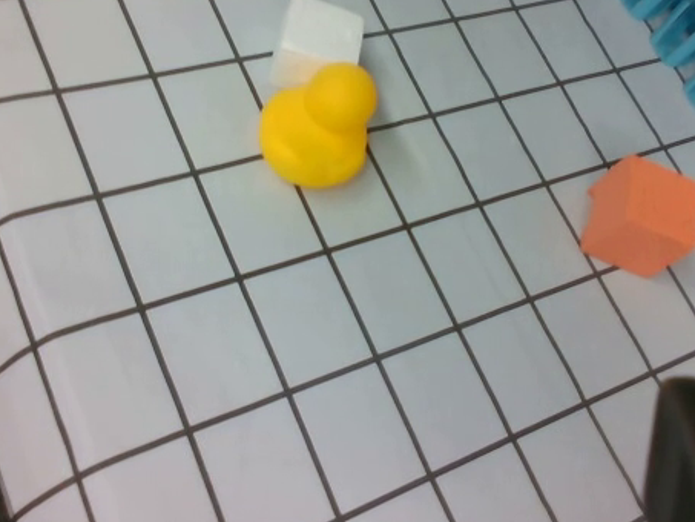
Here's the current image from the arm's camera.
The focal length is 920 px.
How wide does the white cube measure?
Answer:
3.5 cm
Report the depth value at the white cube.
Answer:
40.2 cm
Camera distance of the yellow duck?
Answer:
38.1 cm
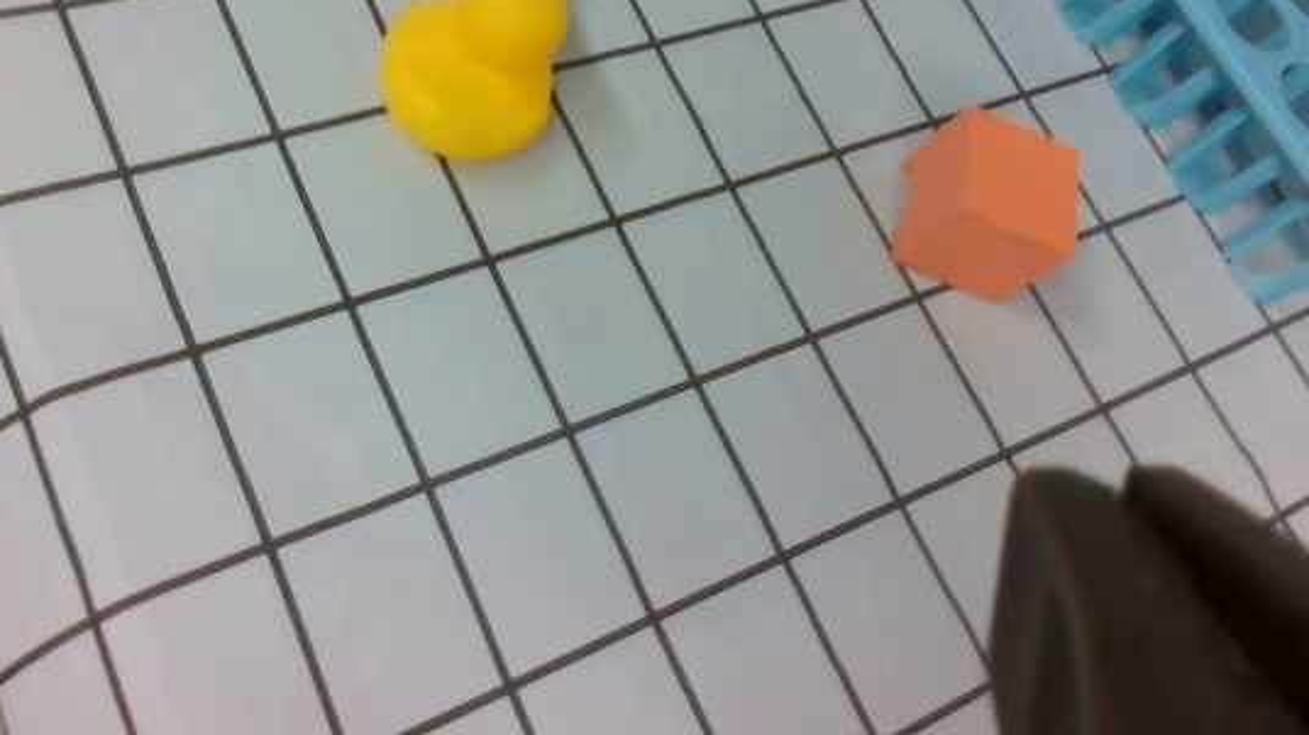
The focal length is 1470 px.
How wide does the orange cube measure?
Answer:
5.3 cm
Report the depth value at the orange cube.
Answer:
40.3 cm
